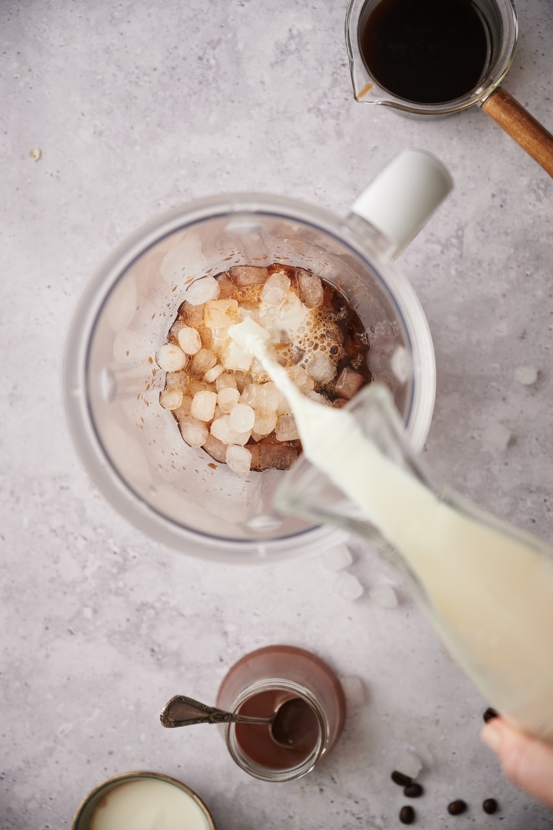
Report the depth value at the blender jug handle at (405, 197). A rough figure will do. around 37 cm
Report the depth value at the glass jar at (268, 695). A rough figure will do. around 50 cm
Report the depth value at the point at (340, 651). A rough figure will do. around 51 cm
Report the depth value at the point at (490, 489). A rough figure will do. around 50 cm
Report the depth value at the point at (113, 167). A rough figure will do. around 51 cm
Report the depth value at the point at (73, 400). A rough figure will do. around 40 cm
